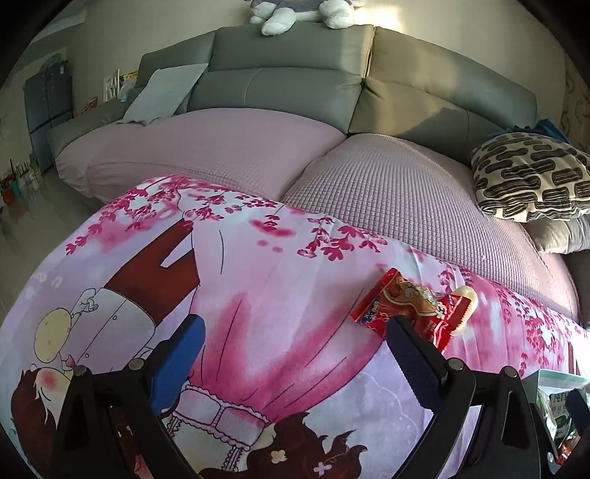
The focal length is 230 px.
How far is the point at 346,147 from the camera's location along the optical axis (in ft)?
1.68

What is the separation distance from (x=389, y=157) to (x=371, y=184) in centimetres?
17.1

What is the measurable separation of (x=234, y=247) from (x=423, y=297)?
6.69 inches

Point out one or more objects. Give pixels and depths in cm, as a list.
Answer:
- red snack packet [408, 307]: 14.9 cm

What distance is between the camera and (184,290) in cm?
16.8

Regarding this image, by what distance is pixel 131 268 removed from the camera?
17.3 centimetres

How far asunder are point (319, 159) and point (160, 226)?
1.207 feet

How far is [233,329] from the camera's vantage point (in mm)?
154

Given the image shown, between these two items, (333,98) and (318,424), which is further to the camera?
(333,98)

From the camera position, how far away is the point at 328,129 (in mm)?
659

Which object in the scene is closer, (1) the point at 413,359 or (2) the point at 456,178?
(1) the point at 413,359

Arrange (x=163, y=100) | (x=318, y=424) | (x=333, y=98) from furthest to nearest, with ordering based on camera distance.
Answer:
1. (x=163, y=100)
2. (x=333, y=98)
3. (x=318, y=424)

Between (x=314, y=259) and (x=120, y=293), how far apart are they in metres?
0.18

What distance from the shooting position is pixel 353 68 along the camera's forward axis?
622mm

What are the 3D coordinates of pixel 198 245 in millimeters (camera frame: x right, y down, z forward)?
(-93, -8, 207)

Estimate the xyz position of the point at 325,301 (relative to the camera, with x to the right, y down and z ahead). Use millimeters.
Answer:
(26, 40, 182)

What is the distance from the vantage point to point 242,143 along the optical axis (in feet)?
1.52

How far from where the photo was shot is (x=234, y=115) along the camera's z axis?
636mm
